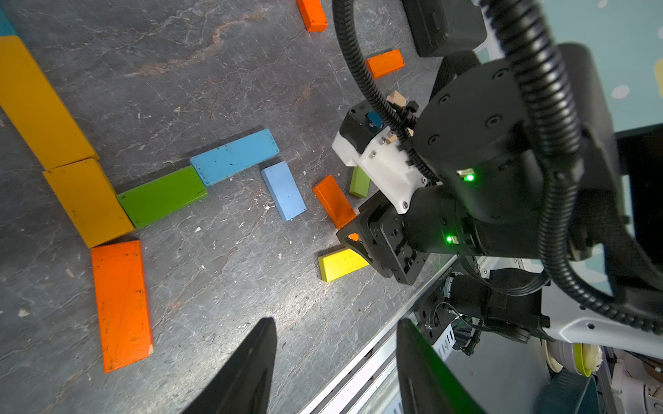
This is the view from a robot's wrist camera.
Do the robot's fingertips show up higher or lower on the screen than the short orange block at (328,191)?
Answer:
Lower
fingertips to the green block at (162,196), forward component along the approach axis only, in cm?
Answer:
12.0cm
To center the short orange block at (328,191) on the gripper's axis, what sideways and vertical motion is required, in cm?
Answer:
Left by 0.8cm, down by 3.7cm
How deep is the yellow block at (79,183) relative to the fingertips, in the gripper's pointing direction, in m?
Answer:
0.100m
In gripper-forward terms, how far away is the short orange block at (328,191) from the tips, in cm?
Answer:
20.7cm
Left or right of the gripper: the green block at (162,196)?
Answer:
Left
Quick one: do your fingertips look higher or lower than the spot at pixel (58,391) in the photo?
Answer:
Higher
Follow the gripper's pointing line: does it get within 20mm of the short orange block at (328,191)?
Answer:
No
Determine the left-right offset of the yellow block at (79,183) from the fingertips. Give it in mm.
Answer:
Left by 193mm
